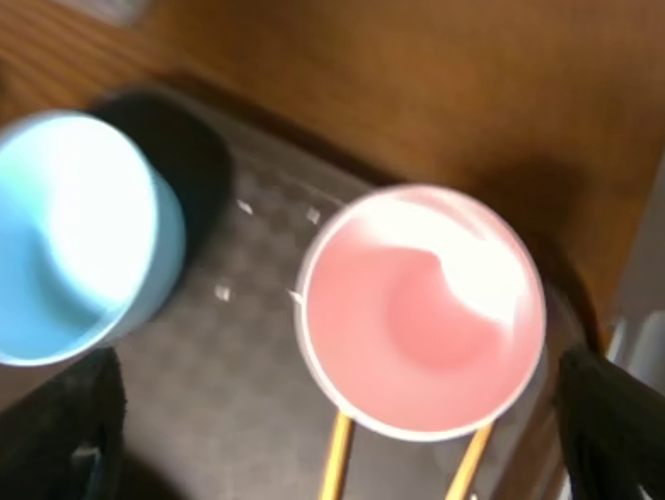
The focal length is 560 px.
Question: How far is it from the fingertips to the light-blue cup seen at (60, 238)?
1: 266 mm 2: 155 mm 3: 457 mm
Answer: 1

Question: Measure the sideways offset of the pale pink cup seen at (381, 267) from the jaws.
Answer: Right by 13 mm.

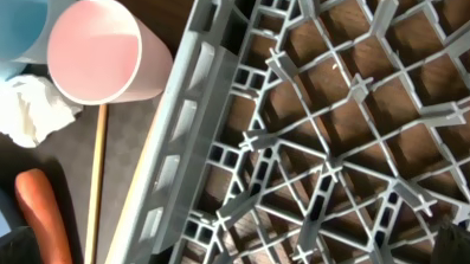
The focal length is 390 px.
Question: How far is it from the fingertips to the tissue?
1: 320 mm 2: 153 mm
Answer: 1

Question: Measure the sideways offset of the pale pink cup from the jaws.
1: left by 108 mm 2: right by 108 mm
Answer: 1

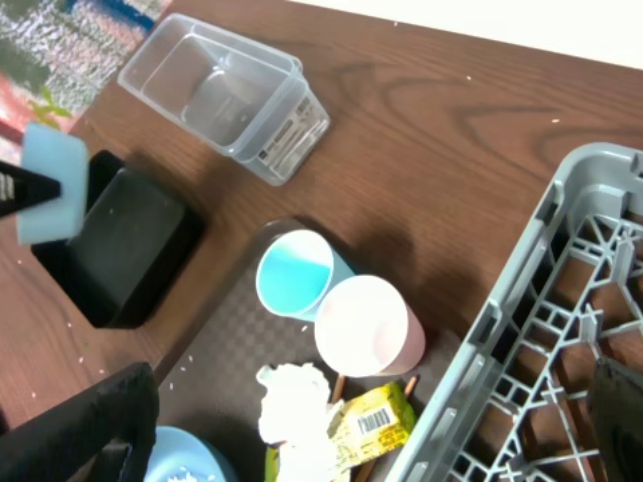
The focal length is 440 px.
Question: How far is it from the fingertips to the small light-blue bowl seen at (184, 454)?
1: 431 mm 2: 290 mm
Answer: 1

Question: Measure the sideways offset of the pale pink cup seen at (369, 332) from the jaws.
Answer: Left by 6 mm.

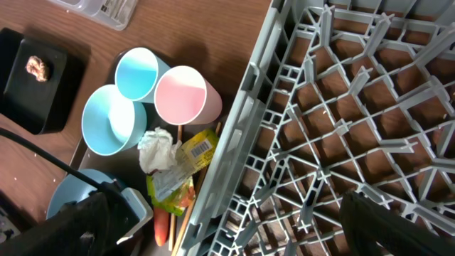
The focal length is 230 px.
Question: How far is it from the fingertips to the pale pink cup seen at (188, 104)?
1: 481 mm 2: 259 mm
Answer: 2

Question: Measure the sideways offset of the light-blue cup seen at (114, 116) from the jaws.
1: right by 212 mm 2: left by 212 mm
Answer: 2

